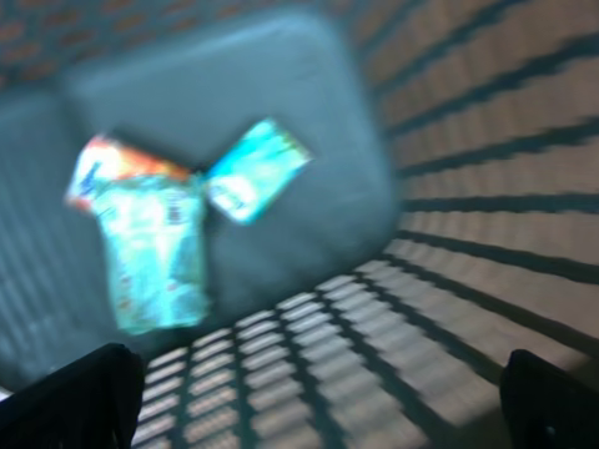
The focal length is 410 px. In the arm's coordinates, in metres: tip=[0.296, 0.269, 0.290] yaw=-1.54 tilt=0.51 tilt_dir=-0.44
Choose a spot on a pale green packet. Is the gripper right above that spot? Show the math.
Pale green packet: at (147, 206)
Going straight down, the gripper lands at: (240, 263)
Gap right in the picture ~ -0.072 m
Gap up in the picture ~ 0.046 m
Picture right, in the arm's axes = (cos(yaw), sin(yaw)) = (cos(-1.54), sin(-1.54)) = (0.031, -1.000)
Picture up, in the arm's axes = (-sin(yaw), cos(yaw)) = (1.000, 0.031)
Move = gap right * picture right + gap up * picture up = -0.072 * (0.031, -1.000) + 0.046 * (1.000, 0.031) = (0.044, 0.073) m
Target = tip + move = (0.296, 0.269) + (0.044, 0.073) = (0.340, 0.342) m
Length of the move = sqrt(0.044**2 + 0.073**2) = 0.085 m
Lined up (within 0.02 m)? 0.085 >= 0.02, so no
